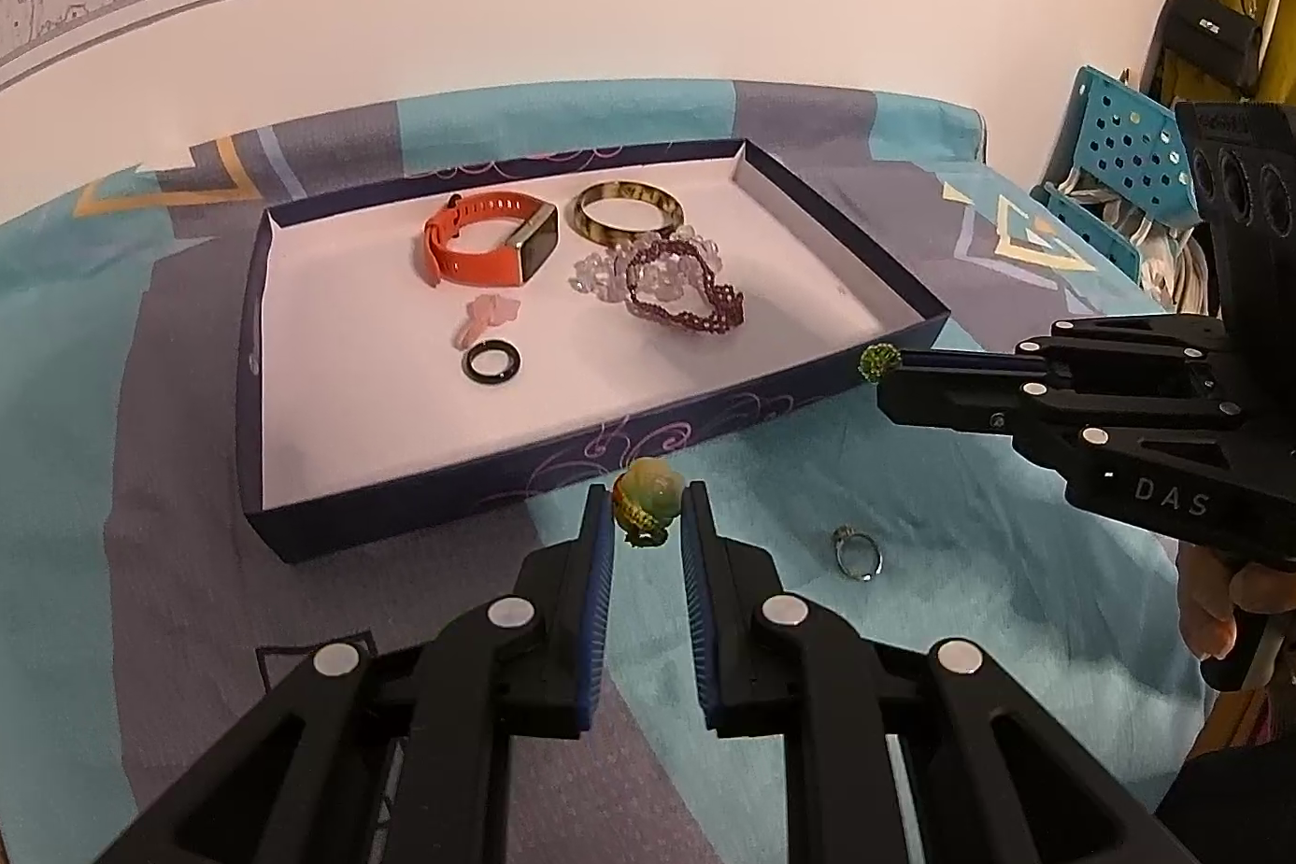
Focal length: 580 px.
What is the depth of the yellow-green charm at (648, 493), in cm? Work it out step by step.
Physical span ≈ 2.0 cm
Opposite edges: (648, 458), (648, 547)
Span in the image = 547 − 458 = 89 px
Depth = focal length × physical span ÷ span in the image = 580 × 2.0 ÷ 89 = 13.0 cm
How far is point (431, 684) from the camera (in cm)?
6.2
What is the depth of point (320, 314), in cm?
23.5
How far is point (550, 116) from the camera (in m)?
0.362
